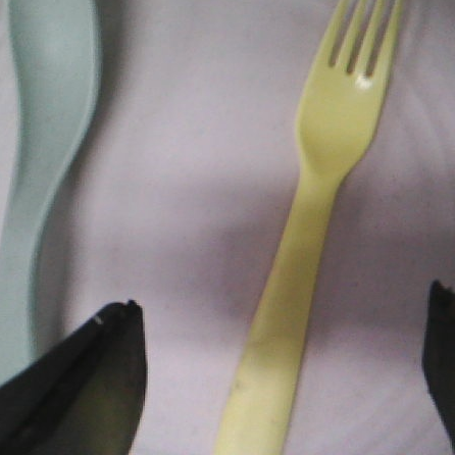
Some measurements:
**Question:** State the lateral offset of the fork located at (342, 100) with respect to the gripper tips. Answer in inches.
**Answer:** 0.7 in to the right

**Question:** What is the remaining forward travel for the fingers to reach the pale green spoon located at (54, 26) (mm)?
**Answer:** 80 mm

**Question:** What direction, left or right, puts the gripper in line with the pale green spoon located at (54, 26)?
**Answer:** left

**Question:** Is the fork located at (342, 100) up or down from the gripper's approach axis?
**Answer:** up

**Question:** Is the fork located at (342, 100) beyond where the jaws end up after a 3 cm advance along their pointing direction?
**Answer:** yes

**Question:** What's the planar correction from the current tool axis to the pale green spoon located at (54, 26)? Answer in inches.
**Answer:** 3.0 in to the left, 2.6 in up

